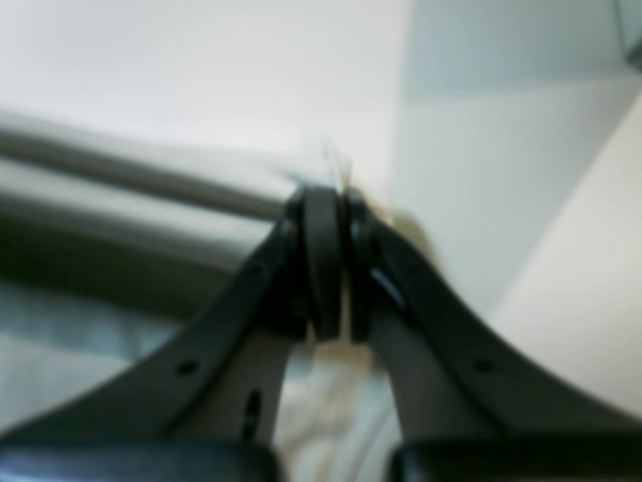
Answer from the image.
**Question:** From the camera's point of view, is the surface at (x=140, y=220) or the surface at (x=513, y=79) farther away?
**Answer:** the surface at (x=513, y=79)

**Question:** From the camera's point of view, is the surface at (x=475, y=333) or the surface at (x=289, y=41) farther away?
**Answer:** the surface at (x=289, y=41)

**Question:** From the camera's point of view, is the surface at (x=491, y=294) or the surface at (x=512, y=148) farther away?
**Answer:** the surface at (x=512, y=148)

**Question:** Checking: how far is the surface at (x=518, y=252) from my camera right now?
**Answer:** 20.4 cm

